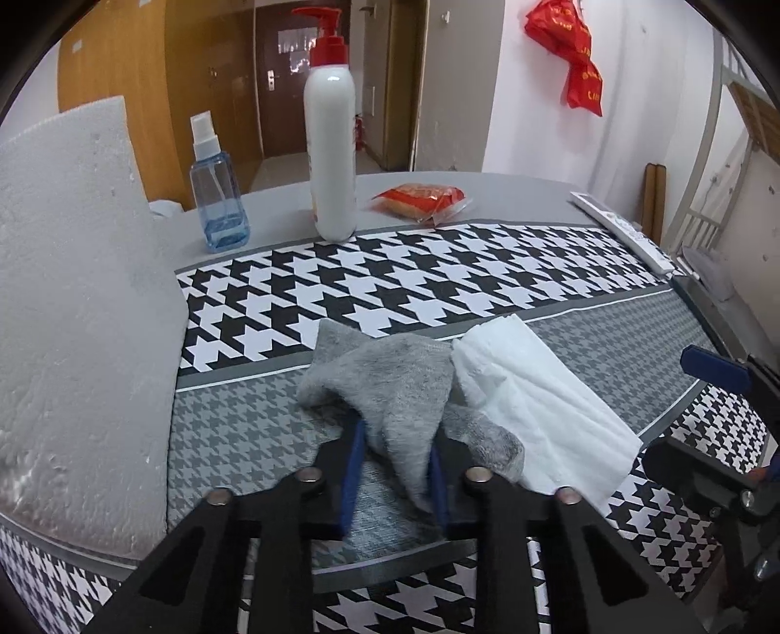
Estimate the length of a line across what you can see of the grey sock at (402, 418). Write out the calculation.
Physical span ≈ 4.8 cm
Edge pixels: (374, 451), (453, 362)
Apparent span = √((453 − 374)² + (451 − 362)²) = 119 px
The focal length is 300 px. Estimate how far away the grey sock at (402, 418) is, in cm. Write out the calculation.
Depth = focal length × physical span / apparent span = 300 × 4.8 / 119 = 12.1 cm
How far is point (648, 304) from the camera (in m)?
0.22
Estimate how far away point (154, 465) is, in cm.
9.9
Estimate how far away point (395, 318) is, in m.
0.18
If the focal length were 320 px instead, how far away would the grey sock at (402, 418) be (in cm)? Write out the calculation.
Depth = focal length × physical span / apparent span = 320 × 4.8 / 119 = 12.9 cm
